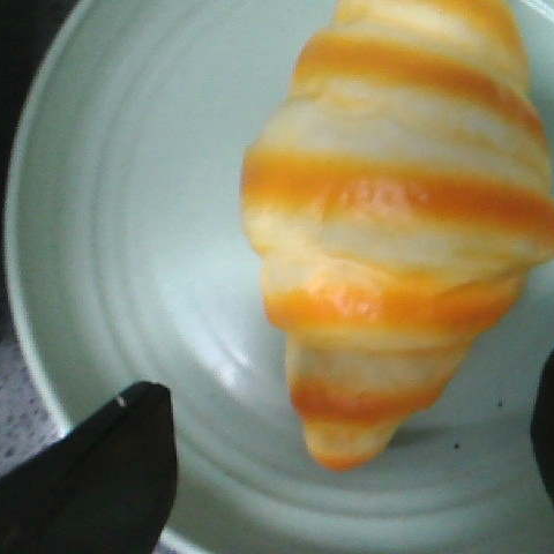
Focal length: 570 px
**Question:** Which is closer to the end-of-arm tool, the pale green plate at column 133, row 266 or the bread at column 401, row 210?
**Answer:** the bread

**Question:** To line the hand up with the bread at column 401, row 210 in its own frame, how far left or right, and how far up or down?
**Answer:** 1.0 cm to the right and 3.9 cm up

